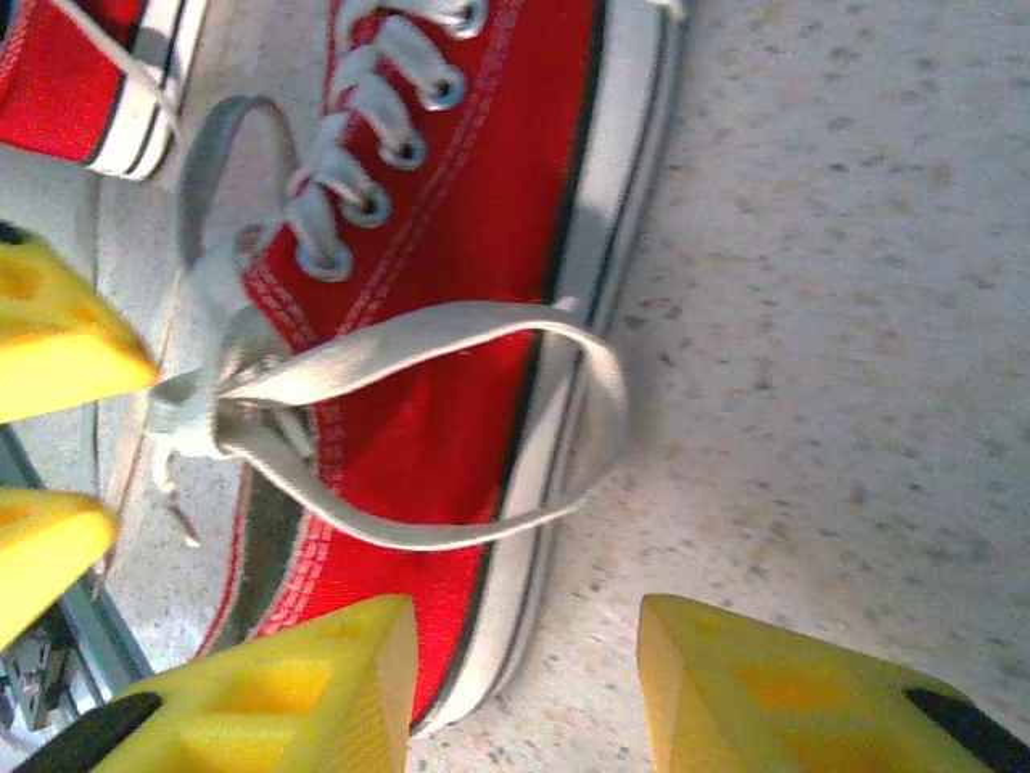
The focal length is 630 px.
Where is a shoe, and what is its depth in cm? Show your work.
Location: (462, 202)
Opposite edges: (220, 319), (621, 379)
Size in the image = √((621 - 220)² + (379 - 319)²) = 405 px
Real size ≈ 7.9 cm
Depth = focal length · real size / size in the image = 630 · 7.9 / 405 = 12.3 cm
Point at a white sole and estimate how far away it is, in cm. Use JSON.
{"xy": [641, 55], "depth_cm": 12.0}
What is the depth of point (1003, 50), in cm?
10.2
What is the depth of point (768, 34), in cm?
12.5
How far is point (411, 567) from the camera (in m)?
0.125
